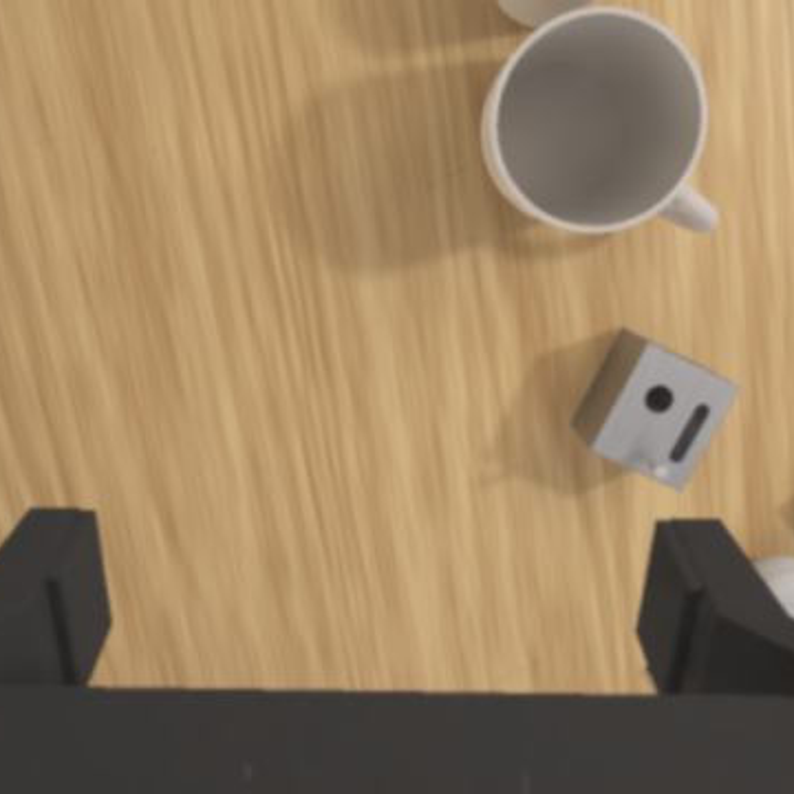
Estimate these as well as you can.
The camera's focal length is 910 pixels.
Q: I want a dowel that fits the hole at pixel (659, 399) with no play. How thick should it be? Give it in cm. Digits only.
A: 1.4
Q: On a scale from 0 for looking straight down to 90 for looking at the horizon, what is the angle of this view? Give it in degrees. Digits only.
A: 13
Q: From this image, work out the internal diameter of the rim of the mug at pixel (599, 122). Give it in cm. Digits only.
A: 8.4
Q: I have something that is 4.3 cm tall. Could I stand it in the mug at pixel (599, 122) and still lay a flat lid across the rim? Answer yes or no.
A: Yes
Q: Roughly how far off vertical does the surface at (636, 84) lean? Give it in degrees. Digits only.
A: 7
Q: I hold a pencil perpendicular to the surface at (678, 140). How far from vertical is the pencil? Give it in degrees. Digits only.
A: 89
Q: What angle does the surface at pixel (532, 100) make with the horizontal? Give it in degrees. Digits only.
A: 0
